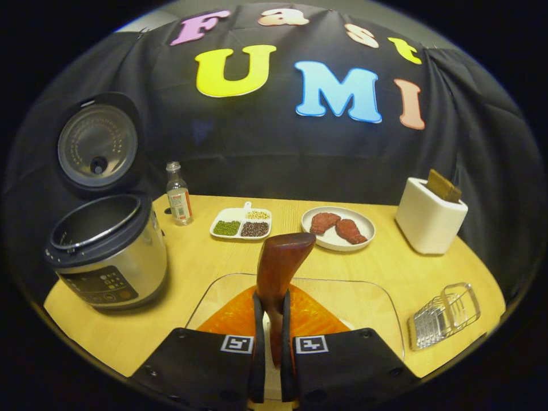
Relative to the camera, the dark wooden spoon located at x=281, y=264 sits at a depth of 95 mm.
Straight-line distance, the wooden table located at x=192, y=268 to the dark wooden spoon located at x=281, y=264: 320 mm.
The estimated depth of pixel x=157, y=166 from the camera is 708 mm.
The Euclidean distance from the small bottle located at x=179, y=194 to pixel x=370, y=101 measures 819 mm.
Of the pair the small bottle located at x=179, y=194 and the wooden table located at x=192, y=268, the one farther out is the small bottle.
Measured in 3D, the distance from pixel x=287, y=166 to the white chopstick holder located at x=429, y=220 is 552 mm.
